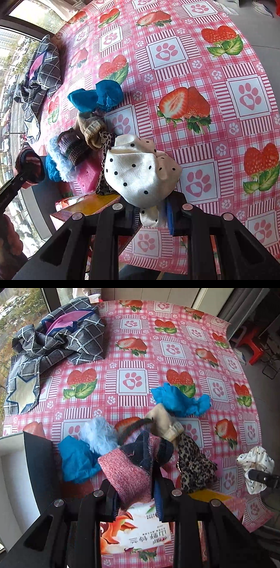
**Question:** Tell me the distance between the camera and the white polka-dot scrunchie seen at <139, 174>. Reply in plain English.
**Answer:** The photo places the white polka-dot scrunchie seen at <139, 174> at a depth of 3.1in.

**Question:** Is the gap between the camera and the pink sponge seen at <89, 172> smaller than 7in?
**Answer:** Nope

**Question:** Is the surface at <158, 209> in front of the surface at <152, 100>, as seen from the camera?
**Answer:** Yep

